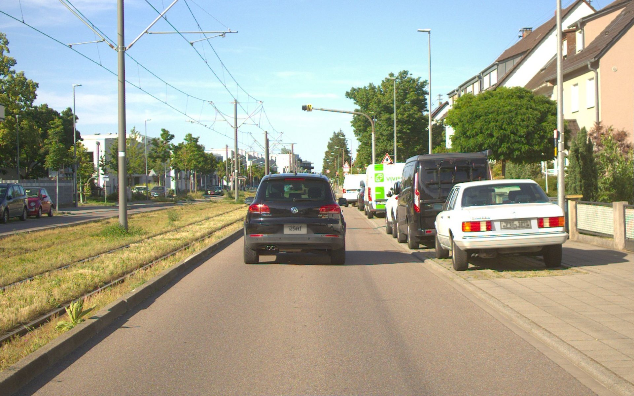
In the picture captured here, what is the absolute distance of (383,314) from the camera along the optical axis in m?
12.6

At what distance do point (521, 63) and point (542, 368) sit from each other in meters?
66.2

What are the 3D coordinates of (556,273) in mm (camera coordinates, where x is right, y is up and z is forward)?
(3720, -1220, 17413)

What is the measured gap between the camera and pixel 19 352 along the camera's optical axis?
32.0ft

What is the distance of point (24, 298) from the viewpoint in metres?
14.4

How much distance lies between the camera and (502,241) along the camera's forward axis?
17.4 metres

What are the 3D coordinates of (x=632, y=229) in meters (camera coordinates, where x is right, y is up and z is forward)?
(6.09, -0.68, 21.65)

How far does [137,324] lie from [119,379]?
3.24 m

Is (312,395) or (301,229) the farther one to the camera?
(301,229)

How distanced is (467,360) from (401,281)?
7412 mm

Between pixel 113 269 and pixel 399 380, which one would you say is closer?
pixel 399 380

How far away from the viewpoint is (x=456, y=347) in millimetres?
10126

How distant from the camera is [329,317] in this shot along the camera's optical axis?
12.4 metres

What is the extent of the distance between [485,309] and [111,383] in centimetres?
597

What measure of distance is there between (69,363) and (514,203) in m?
10.2

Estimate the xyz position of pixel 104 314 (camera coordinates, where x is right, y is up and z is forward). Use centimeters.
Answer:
(-227, -129, 1218)

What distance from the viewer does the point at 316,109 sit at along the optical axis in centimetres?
6283

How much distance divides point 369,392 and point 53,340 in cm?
340

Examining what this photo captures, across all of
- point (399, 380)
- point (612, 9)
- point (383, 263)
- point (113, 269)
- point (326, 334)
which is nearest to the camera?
point (399, 380)

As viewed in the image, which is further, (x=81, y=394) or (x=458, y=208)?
(x=458, y=208)

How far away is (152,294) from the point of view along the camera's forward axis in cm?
1433

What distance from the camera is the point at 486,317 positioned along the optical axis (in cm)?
1246

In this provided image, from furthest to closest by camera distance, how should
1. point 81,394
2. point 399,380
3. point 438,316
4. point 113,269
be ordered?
point 113,269, point 438,316, point 399,380, point 81,394
